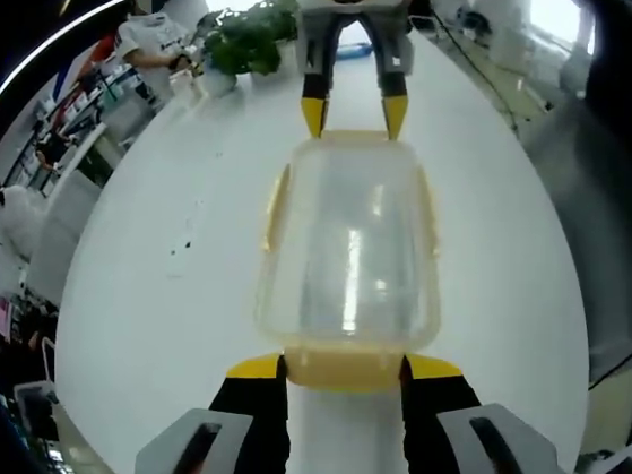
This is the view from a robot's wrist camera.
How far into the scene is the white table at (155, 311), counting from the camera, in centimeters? About 29.4 centimeters
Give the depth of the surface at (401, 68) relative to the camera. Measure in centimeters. About 15.6 centimeters
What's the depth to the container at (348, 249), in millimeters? About 220 millimeters
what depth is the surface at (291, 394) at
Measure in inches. About 8.2 inches
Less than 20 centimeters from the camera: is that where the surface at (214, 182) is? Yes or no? No
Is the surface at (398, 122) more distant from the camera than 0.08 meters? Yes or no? Yes
